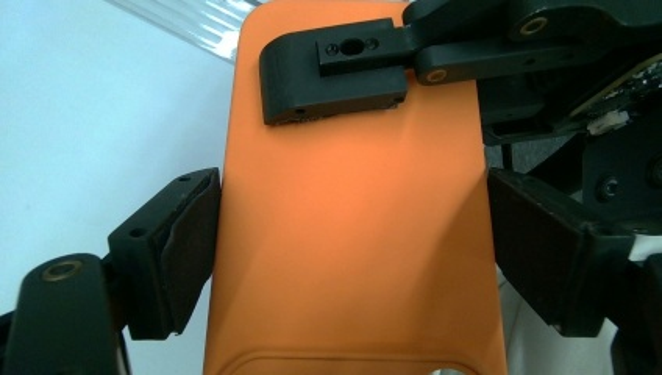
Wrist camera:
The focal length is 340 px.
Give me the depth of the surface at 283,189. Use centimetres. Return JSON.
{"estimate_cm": 8.7}
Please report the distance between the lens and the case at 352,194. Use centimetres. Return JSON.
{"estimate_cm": 8.6}
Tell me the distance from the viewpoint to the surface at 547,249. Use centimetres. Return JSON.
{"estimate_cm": 6.8}
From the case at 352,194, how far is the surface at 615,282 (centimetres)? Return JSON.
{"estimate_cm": 5.5}
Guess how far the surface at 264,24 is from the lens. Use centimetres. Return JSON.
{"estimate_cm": 10.1}
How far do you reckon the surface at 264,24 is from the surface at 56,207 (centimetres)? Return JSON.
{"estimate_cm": 19.3}
